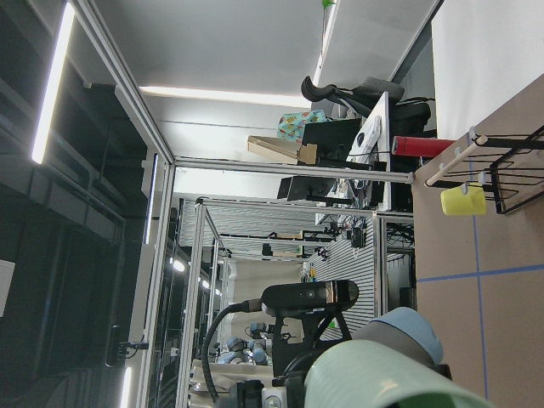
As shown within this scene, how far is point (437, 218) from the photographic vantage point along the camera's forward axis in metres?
1.274

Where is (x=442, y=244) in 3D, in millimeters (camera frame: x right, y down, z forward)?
(535, 131, 1232)

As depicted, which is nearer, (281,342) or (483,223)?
(281,342)

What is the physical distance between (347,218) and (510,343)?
1775 millimetres

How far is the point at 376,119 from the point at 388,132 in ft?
0.578

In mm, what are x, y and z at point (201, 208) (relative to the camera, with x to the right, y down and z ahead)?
(-380, 33, 2094)

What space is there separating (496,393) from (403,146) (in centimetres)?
77.7

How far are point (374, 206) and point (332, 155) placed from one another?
40.8 cm

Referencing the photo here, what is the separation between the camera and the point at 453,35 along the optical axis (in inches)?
56.94

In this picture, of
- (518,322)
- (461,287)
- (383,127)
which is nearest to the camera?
(518,322)

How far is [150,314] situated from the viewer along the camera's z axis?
4.269 feet

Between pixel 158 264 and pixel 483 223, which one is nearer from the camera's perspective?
pixel 483 223

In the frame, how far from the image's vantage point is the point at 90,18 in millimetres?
754

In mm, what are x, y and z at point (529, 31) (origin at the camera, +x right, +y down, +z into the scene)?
(679, -451, 1030)

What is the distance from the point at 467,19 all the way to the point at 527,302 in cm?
99.5

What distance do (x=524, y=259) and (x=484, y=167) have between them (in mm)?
279

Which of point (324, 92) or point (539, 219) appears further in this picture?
point (324, 92)

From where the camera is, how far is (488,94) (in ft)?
3.940

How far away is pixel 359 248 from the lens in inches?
89.55

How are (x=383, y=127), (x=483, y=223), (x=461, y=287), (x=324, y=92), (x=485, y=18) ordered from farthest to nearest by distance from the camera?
(x=324, y=92) → (x=383, y=127) → (x=485, y=18) → (x=461, y=287) → (x=483, y=223)

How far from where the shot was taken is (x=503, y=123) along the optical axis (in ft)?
3.145

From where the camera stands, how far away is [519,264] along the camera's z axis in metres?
0.869

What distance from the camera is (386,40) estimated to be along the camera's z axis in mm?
3607
